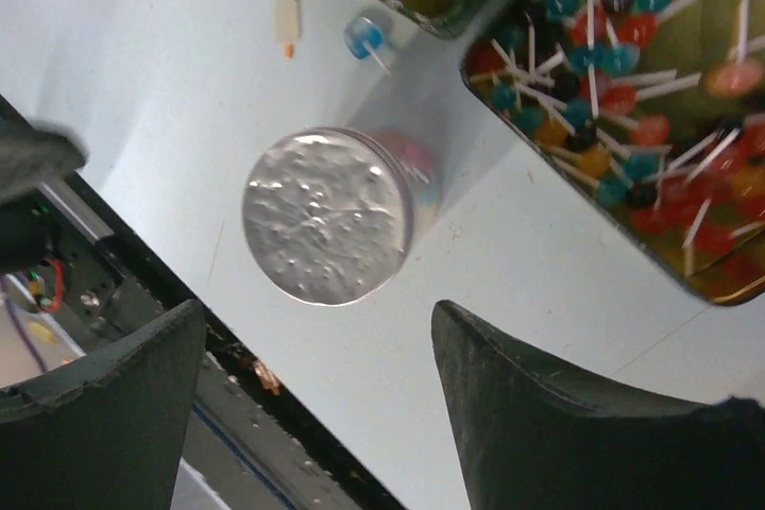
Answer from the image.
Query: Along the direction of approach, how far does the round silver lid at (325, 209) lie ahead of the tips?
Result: 70 mm
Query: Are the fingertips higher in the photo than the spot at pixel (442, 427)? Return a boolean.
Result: True
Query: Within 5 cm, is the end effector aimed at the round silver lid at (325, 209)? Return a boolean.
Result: True
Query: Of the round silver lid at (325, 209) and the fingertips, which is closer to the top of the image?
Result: The round silver lid at (325, 209)
